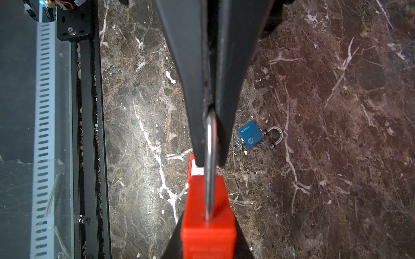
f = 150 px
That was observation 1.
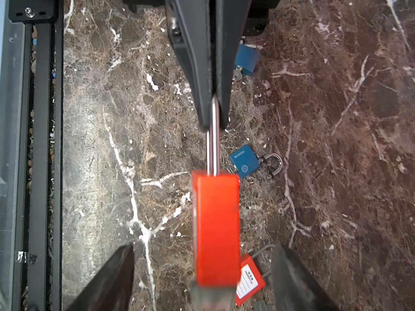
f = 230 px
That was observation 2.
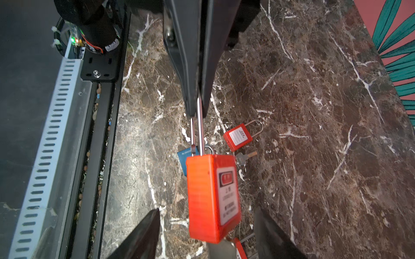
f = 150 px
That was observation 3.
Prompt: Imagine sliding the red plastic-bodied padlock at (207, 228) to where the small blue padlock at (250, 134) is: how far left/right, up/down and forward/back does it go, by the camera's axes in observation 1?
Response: 7.9 centimetres right / 3.1 centimetres up / 20.7 centimetres forward

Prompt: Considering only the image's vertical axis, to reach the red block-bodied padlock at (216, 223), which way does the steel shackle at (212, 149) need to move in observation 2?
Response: Down

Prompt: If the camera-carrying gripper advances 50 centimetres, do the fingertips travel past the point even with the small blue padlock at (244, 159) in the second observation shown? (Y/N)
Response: Y

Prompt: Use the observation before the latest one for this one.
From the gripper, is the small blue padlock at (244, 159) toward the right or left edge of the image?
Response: Right

